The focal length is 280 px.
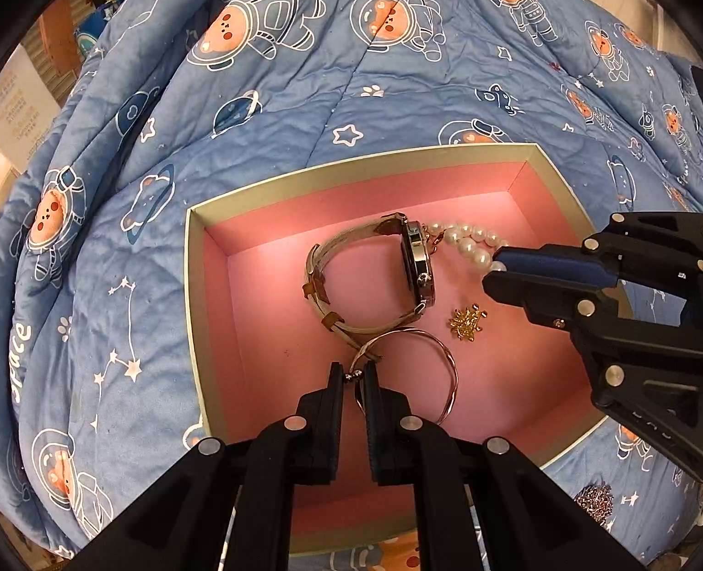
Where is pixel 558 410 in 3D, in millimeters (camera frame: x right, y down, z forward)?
(118, 70, 116)

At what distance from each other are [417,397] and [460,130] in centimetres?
20.5

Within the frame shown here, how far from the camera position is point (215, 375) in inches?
3.87

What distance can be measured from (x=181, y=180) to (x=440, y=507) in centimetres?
23.6

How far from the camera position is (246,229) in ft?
0.462

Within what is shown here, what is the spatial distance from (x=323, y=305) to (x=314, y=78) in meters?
0.208

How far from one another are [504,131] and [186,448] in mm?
332

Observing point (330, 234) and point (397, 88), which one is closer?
point (330, 234)

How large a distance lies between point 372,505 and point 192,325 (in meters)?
0.107

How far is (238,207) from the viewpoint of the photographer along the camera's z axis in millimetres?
124

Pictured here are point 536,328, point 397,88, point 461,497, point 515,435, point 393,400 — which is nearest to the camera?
point 461,497

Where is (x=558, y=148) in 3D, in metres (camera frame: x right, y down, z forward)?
(0.203, -0.138, 0.197)

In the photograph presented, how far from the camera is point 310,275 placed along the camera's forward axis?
0.133 meters

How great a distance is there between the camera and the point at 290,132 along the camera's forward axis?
0.191 m

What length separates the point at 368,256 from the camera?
15.4 cm

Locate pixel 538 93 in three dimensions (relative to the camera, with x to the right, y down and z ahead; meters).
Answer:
(0.228, -0.240, 0.225)

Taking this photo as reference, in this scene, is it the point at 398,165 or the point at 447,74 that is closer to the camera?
the point at 398,165

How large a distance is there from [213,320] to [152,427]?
0.080 metres

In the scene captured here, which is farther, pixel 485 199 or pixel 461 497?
pixel 485 199

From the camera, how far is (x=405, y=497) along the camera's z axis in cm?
9.5

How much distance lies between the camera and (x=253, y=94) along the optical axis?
192mm

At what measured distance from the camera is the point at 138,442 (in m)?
0.107

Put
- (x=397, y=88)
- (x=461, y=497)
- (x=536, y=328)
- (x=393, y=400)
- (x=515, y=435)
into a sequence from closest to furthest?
(x=461, y=497), (x=393, y=400), (x=515, y=435), (x=536, y=328), (x=397, y=88)
